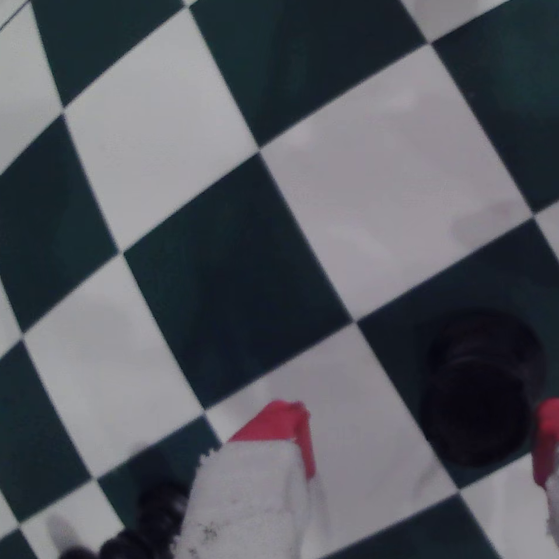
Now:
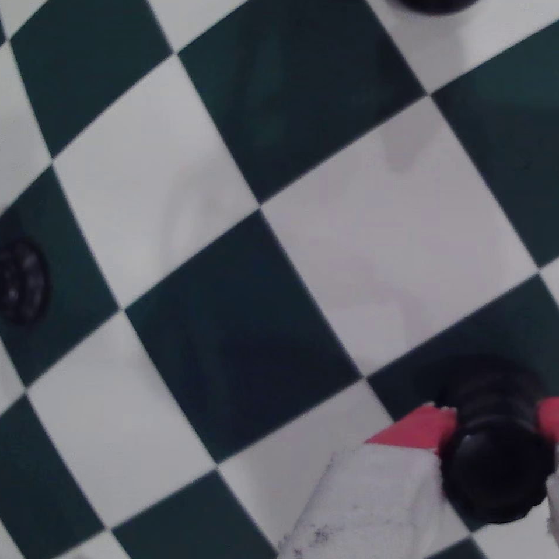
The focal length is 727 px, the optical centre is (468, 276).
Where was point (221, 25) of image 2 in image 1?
[410, 298]
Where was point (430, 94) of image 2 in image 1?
out of view
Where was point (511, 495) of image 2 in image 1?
on the gripper
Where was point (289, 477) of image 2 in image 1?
out of view
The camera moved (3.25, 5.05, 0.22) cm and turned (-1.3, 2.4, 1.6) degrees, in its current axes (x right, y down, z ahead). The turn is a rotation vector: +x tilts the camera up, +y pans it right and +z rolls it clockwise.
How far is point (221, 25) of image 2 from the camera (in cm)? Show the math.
Same point in image 1: (410, 298)
Lens distortion: too large to triangulate
Depth ≈ 12.5 cm
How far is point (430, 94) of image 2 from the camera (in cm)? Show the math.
Same point in image 1: out of view, so can't triangulate
Depth ≈ 12.6 cm
